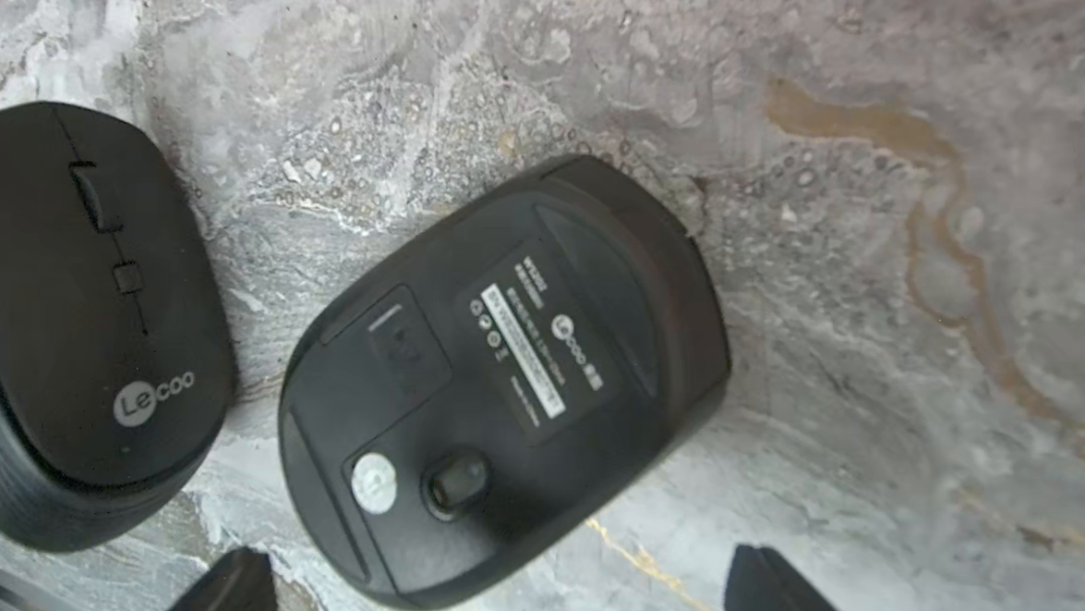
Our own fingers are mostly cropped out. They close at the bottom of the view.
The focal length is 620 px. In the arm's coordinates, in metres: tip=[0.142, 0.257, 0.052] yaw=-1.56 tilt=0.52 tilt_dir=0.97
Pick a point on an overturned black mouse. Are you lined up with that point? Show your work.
Overturned black mouse: at (504, 380)
Where the gripper would land: (538, 535)
Offset right in the image ≈ -0.008 m
Offset up in the image ≈ 0.024 m
Image right, in the arm's axes = (cos(yaw), sin(yaw)) = (cos(-1.56), sin(-1.56)) = (0.011, -1.000)
Image up, in the arm's axes = (-sin(yaw), cos(yaw)) = (1.000, 0.011)
Move = offset right * image right + offset up * image up = -0.008 * (0.011, -1.000) + 0.024 * (1.000, 0.011) = (0.024, 0.008) m
Goal = tip + move = (0.142, 0.257) + (0.024, 0.008) = (0.166, 0.265) m
Distance to move = sqrt(0.024^2 + 0.008^2) = 0.025 m
Lined up (within 0.02 m)? 0.025 >= 0.02, so no
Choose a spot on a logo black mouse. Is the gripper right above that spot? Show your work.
Logo black mouse: at (78, 325)
Where the gripper would land: (538, 535)
Offset right in the image ≈ -0.104 m
Offset up in the image ≈ 0.023 m
Image right, in the arm's axes = (cos(yaw), sin(yaw)) = (cos(-1.56), sin(-1.56)) = (0.011, -1.000)
Image up, in the arm's axes = (-sin(yaw), cos(yaw)) = (1.000, 0.011)
Move = offset right * image right + offset up * image up = -0.104 * (0.011, -1.000) + 0.023 * (1.000, 0.011) = (0.022, 0.104) m
Goal = tip + move = (0.142, 0.257) + (0.022, 0.104) = (0.164, 0.361) m
Distance to move = sqrt(0.022^2 + 0.104^2) = 0.106 m
Lined up (within 0.02 m)? 0.106 >= 0.02, so no
